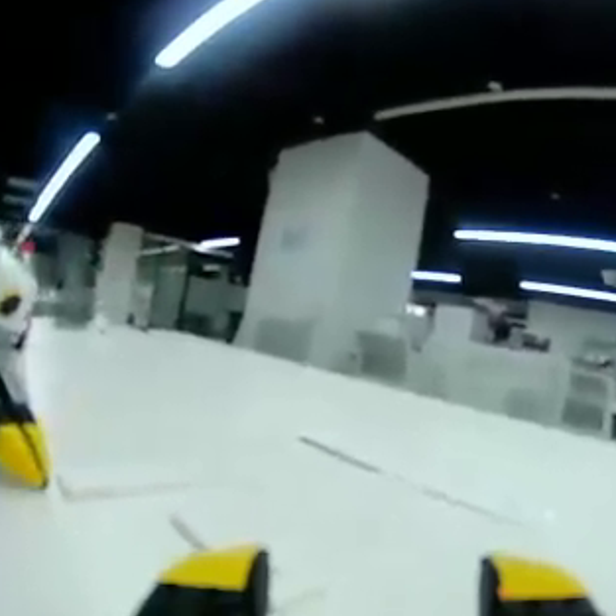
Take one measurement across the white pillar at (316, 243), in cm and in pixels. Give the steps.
True size ~ 139.9 cm
Endpoints: (261, 231), (415, 265)
Size in pixels = sqrt((415 - 261)**2 + (265 - 231)**2) = 158 px
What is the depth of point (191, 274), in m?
4.96
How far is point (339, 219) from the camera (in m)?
3.06
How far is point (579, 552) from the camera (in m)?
0.25
